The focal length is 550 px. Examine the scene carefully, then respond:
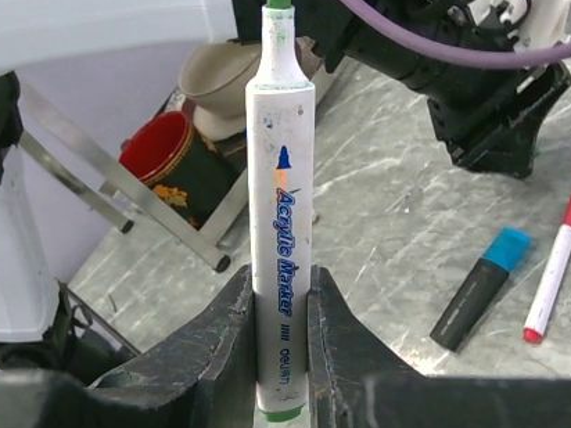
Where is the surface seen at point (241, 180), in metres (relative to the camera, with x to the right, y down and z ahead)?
(-0.051, -0.039, 0.646)

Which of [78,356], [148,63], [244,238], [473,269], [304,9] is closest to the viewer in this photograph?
[304,9]

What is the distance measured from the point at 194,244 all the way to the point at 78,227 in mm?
356

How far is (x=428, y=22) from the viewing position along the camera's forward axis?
343mm

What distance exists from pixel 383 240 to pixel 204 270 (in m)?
0.240

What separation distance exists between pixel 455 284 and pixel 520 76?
169mm

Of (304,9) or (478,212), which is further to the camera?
(478,212)

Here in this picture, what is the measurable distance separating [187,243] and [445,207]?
0.278 m

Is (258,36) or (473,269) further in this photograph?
(473,269)

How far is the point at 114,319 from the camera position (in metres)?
0.712

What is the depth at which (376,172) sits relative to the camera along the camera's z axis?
57.5 cm

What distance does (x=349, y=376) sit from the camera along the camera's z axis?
2.98 inches

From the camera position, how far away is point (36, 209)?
2.752ft

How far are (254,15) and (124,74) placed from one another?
609 mm

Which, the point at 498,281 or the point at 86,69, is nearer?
the point at 498,281

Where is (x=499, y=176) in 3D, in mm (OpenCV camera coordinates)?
(188, -33, 472)

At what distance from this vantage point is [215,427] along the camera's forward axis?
0.072 m

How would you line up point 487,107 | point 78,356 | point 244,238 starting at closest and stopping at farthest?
point 487,107, point 78,356, point 244,238

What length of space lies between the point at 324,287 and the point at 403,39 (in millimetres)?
229

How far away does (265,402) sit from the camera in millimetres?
131

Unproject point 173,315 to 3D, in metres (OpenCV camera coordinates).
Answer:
(-0.130, 0.118, 0.639)

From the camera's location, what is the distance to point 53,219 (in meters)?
0.856

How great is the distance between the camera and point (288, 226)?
4.53 inches
